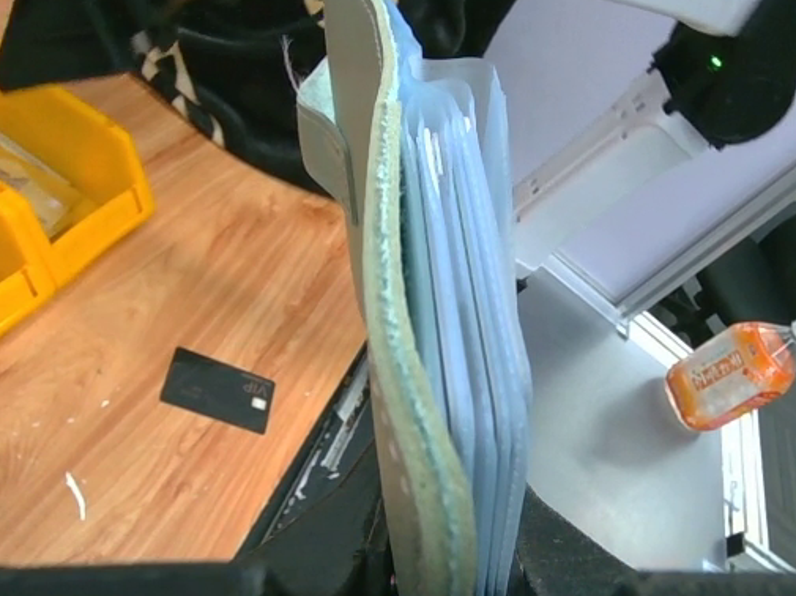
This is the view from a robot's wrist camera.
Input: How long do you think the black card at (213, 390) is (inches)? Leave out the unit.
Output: 3.3
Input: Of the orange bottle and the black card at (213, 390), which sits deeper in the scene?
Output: orange bottle
